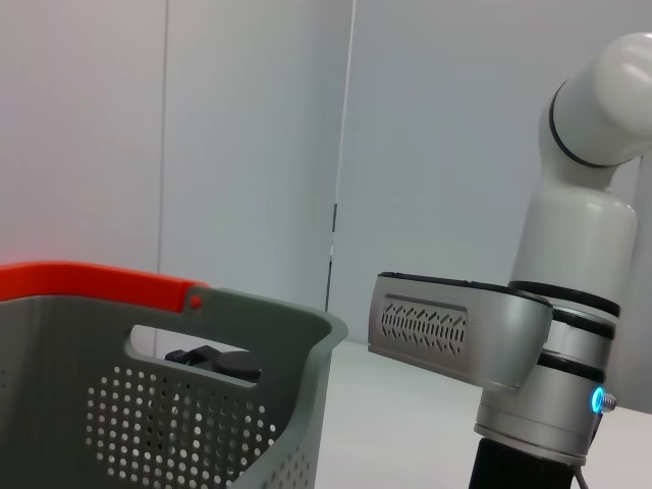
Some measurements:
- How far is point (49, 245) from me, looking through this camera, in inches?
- Approx. 18.4 in.
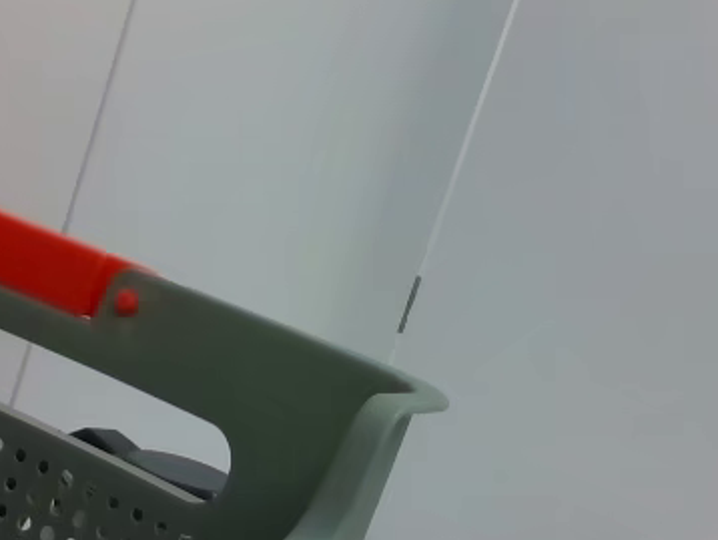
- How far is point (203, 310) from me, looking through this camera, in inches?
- Approx. 14.9 in.
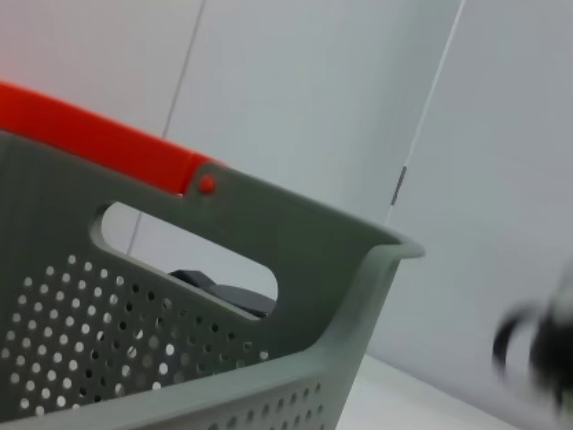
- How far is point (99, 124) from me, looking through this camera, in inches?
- Approx. 16.8 in.
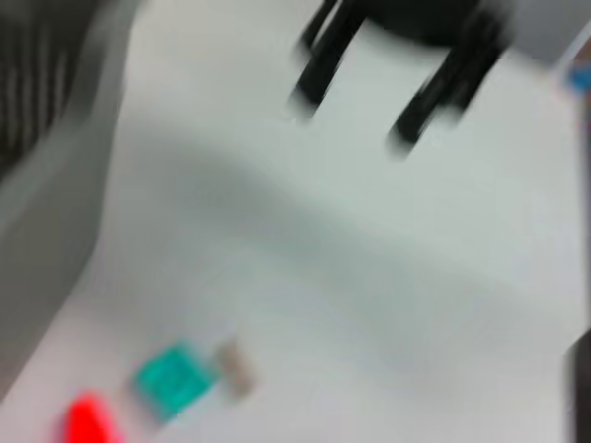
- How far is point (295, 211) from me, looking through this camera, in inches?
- Approx. 16.8 in.
